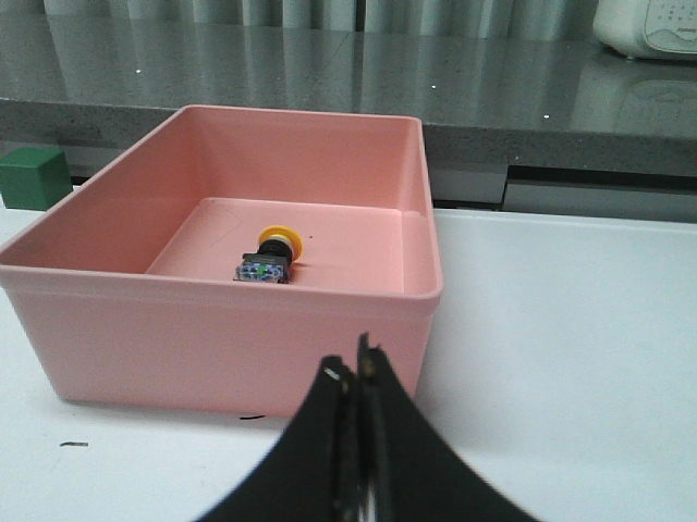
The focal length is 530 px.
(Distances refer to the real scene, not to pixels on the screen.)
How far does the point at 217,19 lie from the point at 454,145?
0.780 meters

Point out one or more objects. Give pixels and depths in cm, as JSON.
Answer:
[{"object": "button", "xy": [270, 255], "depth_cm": 43.4}, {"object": "pink bin", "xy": [217, 314], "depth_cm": 27.9}]

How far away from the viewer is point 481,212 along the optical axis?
583 millimetres

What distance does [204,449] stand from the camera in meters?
0.304

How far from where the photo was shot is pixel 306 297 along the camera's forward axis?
0.268m

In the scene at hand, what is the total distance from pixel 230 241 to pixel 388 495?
454 millimetres

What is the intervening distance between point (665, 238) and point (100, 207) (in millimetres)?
521

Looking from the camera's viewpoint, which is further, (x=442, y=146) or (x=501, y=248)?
(x=442, y=146)

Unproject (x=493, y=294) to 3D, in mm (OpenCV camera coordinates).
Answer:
(125, 38, 450)

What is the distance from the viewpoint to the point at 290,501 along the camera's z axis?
0.214 ft

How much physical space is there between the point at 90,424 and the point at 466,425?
0.729ft

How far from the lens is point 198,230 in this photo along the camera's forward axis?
52.1 centimetres

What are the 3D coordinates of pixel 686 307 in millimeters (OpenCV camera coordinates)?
(279, 48, 443)

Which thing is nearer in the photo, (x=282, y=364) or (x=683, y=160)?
(x=282, y=364)

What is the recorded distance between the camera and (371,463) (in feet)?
0.270

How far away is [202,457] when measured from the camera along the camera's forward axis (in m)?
0.299

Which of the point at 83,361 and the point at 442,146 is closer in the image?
the point at 83,361

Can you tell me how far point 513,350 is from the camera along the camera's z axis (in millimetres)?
388
